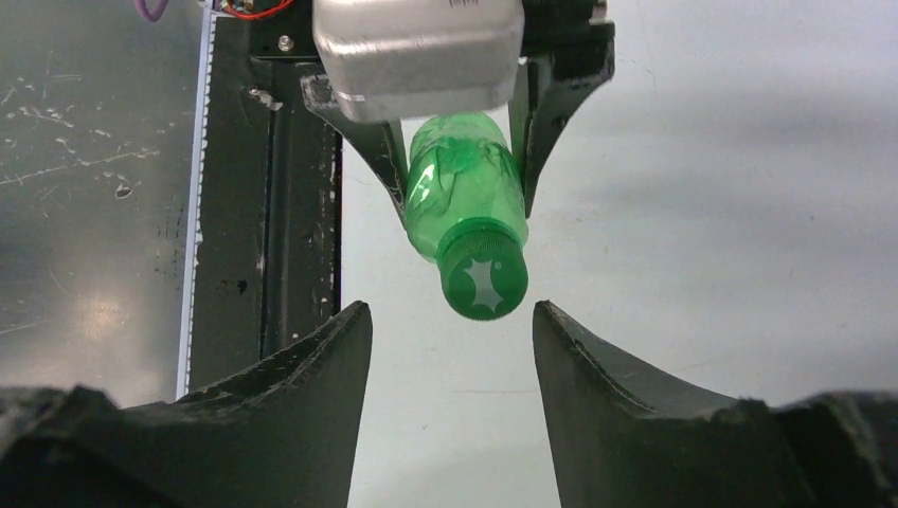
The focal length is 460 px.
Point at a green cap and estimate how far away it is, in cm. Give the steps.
Location: (481, 265)
Edge pixels: (472, 222), (493, 318)
Size in the image = sqrt((493 - 472)**2 + (318 - 222)**2) = 98 px
True size ~ 3.5 cm
Depth = focal length * true size / size in the image = 460 * 3.5 / 98 = 16.4 cm
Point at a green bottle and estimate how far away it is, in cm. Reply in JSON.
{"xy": [466, 217], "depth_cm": 17.7}
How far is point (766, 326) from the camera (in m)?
0.421
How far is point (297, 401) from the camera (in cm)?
8.1
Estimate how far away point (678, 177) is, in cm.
44.1
